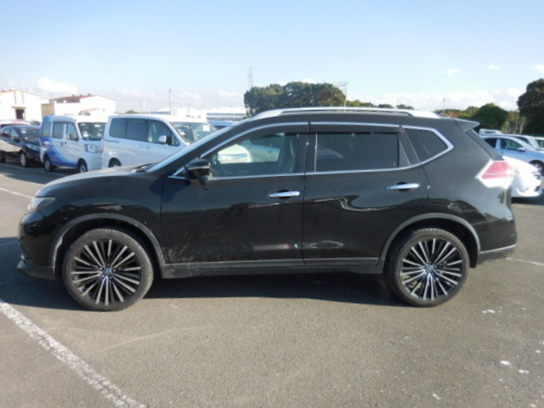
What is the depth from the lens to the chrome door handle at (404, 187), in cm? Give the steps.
Opposite edges: (388, 187), (419, 186)
Actual span parallel to the image plane ~ 25.8 cm
Apparent span = sqrt((419 - 388)**2 + (187 - 186)**2) = 31 px
Focal length ~ 390 px
Depth = focal length * actual span / apparent span = 390 * 25.8 / 31 = 324.6 cm
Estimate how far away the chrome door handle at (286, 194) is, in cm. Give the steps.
Opposite edges: (268, 195), (300, 194)
Actual span parallel to the image plane ~ 25.6 cm
Apparent span = sqrt((300 - 268)**2 + (195 - 194)**2) = 32 px
Depth = focal length * actual span / apparent span = 390 * 25.6 / 32 = 312.0 cm
